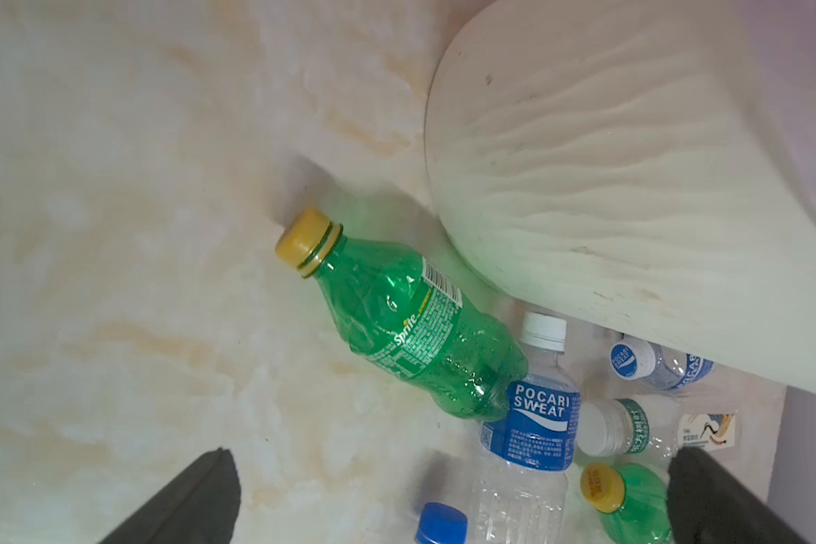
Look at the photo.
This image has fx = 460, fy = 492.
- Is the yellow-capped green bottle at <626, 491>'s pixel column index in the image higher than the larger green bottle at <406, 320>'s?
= yes
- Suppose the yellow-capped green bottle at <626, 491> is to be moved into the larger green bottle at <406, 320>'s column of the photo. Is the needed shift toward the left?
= yes
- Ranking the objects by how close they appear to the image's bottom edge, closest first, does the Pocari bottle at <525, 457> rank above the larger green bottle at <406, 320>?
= yes
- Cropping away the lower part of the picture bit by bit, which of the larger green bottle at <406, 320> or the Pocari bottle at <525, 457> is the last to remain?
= the larger green bottle
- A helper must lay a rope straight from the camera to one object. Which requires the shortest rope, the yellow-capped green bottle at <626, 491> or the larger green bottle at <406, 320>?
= the larger green bottle
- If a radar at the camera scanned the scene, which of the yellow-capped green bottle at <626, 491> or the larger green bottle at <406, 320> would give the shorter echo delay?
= the larger green bottle
